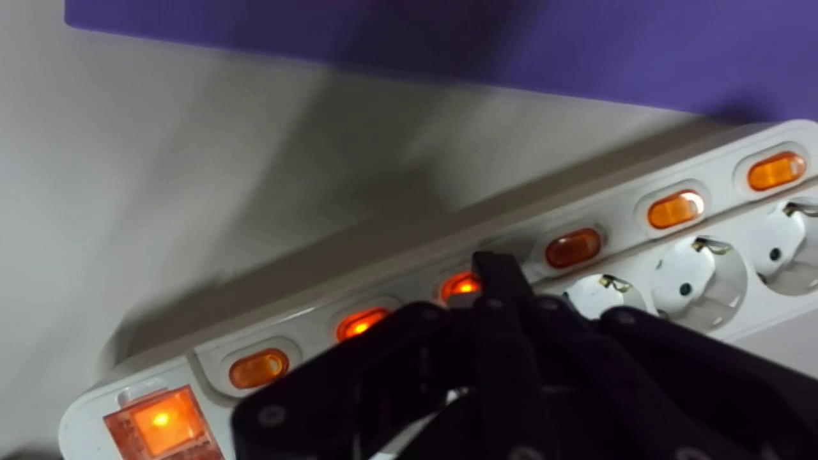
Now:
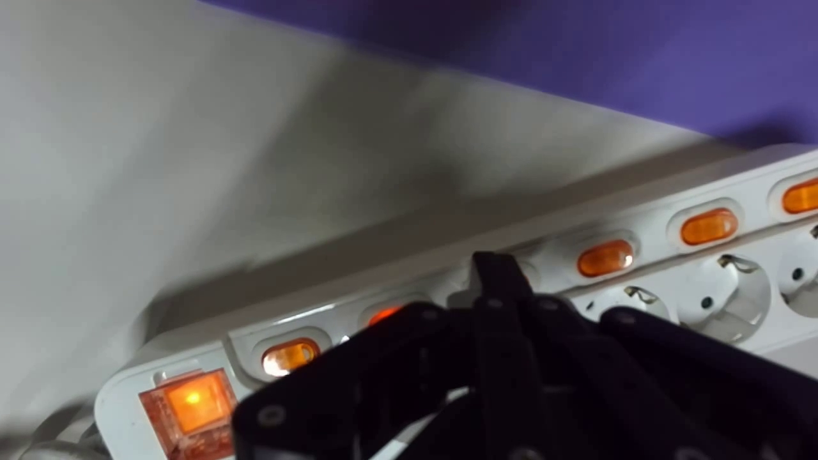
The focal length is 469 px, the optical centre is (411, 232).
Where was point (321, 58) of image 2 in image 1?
[205, 75]
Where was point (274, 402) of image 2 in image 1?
on the gripper
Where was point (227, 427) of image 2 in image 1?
on the gripper
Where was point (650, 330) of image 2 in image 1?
on the gripper
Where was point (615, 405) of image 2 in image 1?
on the gripper
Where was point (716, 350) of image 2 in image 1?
on the gripper
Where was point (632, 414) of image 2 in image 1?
on the gripper
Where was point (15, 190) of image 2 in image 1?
out of view
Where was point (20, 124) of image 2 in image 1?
out of view
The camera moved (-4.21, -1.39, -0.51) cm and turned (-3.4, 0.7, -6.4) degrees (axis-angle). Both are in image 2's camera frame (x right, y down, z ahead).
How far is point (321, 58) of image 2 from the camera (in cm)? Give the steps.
In image 1: (205, 75)
Lens distortion: small
Corrected for the turn = (205, 75) rotated by (3.4, -0.7, 6.4) degrees = (214, 19)
Shift in x = 214 - 321 = -107 px
Pixels from centre = 214 - 411 = -197 px
Depth = (focal length × move right - pixels from centre × move ahead) / shift = (469 × (-4.21) - (-197) × (-0.51)) / (-107) = (-1974.49 - 100.47) / (-107) = -2074.96 / (-107) = 19.4 cm
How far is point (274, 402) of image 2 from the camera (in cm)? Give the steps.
In image 1: it moves with the camera, so can't triangulate
Estimated depth ≈ 8.8 cm
